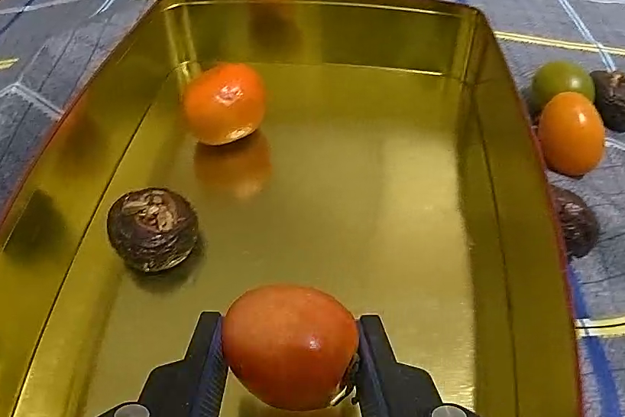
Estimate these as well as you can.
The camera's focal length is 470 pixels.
Which one's further back, the brown wrinkled fruit at column 154, row 230 or the green fruit at column 561, row 83?
Answer: the green fruit
Out of the dark wrinkled fruit at column 574, row 220 and the tangerine at column 225, row 104, which is closer in?
Answer: the dark wrinkled fruit
Does the brown wrinkled fruit at column 154, row 230 fit in 70mm of space side to side? Reply YES or NO.
Answer: YES
What's the range from the camera to the smooth orange fruit at column 571, row 132, in mm? No need to be exact.
Answer: roughly 183mm
The orange-red tomato at column 290, row 356 and the gold tin at column 531, row 177: which of them is farther from the lens?
Answer: the gold tin
